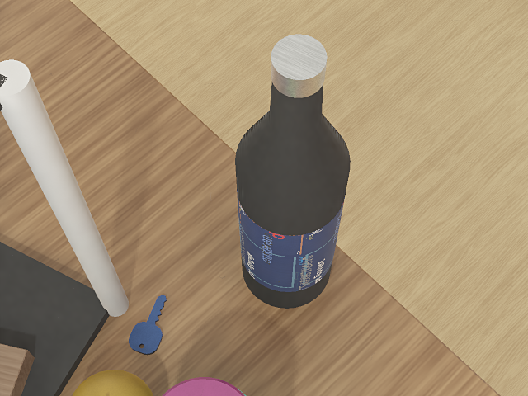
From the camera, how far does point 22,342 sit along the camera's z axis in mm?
679

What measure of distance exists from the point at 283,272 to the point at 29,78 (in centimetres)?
28.2

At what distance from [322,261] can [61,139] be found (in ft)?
0.947

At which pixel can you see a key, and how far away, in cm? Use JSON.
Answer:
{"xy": [148, 331], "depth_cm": 69.2}

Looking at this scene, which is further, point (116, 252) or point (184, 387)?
point (116, 252)

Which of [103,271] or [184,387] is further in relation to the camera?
[103,271]

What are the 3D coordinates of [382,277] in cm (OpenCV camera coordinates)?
(21.7, 14.6, 154.4)

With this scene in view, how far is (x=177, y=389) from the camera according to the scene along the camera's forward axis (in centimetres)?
57.3

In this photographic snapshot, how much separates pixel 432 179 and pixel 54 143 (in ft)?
4.117

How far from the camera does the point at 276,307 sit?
27.75 inches

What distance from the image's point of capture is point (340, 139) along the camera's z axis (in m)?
0.543

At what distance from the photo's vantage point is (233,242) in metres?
0.731

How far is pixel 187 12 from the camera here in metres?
1.815

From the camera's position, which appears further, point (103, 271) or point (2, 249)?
point (2, 249)

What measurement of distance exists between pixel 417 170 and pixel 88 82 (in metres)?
0.961

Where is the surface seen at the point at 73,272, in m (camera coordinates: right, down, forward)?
(-0.162, 0.064, 0.719)

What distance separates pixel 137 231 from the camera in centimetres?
73.6

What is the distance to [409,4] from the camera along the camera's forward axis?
5.987ft
